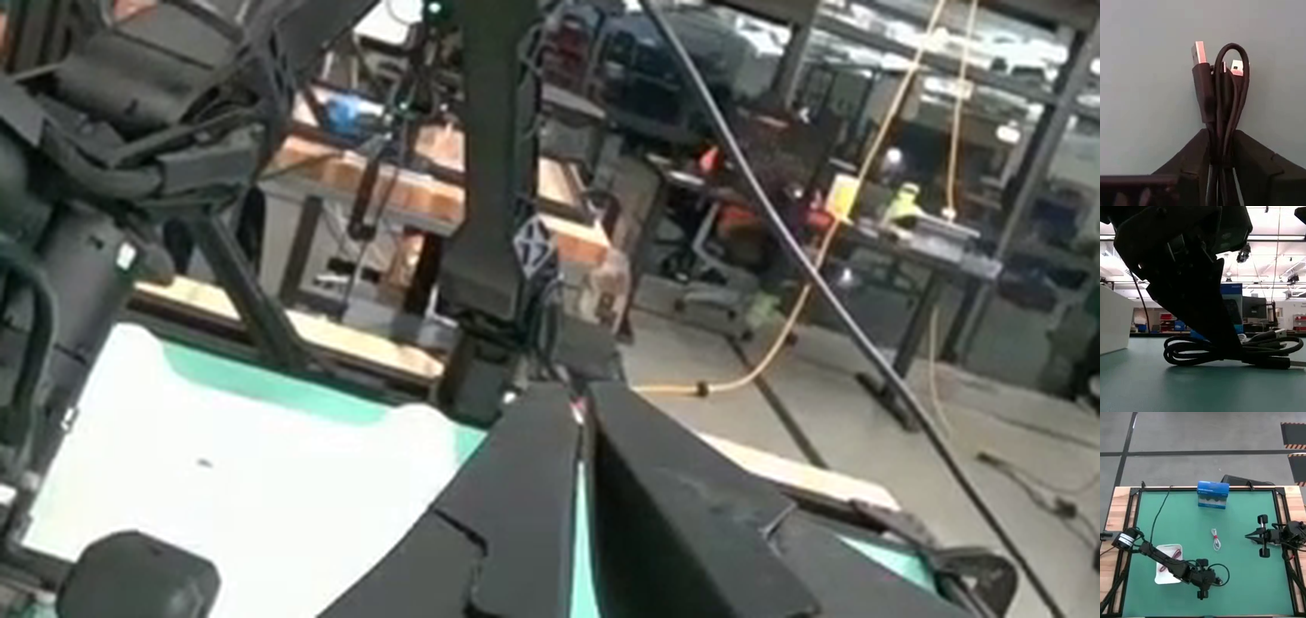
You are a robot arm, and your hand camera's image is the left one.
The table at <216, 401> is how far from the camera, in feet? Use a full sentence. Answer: The distance from the camera to the table at <216, 401> is 1.7 feet.
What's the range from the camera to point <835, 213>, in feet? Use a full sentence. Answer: The camera is separated from point <835, 213> by 13.1 feet.
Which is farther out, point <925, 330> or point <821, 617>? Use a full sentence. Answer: Of the two, point <925, 330> and point <821, 617>, the farther is point <925, 330>.
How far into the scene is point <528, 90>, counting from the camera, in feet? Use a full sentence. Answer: Point <528, 90> is at a depth of 1.9 feet.
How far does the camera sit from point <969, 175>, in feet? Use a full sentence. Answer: The distance from the camera to point <969, 175> is 14.8 feet.
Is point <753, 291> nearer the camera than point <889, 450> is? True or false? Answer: False
